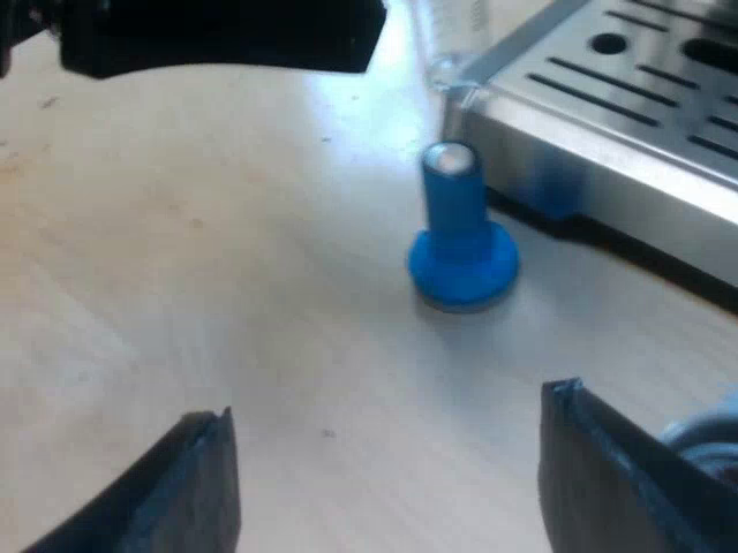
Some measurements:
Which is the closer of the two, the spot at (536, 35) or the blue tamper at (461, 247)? blue tamper at (461, 247)
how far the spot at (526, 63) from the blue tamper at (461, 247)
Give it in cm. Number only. 9.9
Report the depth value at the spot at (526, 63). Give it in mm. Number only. 334
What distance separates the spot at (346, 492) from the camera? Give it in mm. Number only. 272
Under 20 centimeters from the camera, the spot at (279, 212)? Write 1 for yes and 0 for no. 0
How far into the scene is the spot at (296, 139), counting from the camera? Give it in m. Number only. 0.420
